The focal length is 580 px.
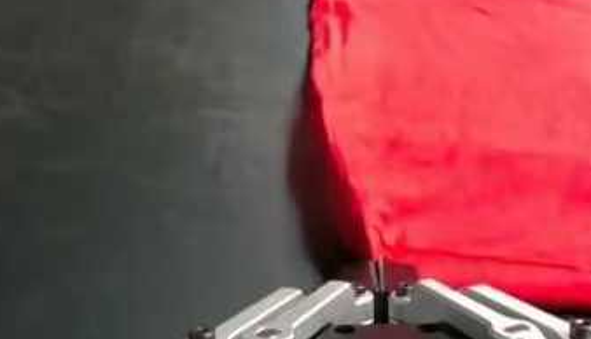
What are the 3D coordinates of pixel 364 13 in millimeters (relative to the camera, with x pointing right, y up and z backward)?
(48, 107, -389)

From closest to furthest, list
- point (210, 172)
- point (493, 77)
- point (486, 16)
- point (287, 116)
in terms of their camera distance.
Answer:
point (210, 172) < point (287, 116) < point (493, 77) < point (486, 16)

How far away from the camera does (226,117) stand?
28.9cm

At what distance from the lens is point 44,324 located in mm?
195

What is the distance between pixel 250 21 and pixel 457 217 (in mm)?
189

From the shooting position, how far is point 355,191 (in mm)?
256

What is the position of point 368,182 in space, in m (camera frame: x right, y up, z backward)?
(0.035, -0.006, -0.270)

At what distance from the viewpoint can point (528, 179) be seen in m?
0.271

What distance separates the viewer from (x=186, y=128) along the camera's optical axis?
279 mm

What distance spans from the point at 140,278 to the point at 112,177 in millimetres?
56

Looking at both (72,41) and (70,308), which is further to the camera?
(72,41)

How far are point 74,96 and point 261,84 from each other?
0.306ft

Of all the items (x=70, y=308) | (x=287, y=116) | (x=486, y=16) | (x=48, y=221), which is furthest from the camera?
(x=486, y=16)

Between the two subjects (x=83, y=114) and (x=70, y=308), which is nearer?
(x=70, y=308)

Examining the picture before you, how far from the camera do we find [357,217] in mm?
250

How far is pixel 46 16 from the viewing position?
34.3cm

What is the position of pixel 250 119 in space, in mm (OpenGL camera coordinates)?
(-21, 25, -290)

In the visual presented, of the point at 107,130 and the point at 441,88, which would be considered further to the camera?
the point at 441,88

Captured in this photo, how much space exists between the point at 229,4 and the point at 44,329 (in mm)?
252

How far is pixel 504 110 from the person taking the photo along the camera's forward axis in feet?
1.029

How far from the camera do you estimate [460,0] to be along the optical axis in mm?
426

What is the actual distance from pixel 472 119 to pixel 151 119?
166 millimetres

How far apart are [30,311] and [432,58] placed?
0.260 m
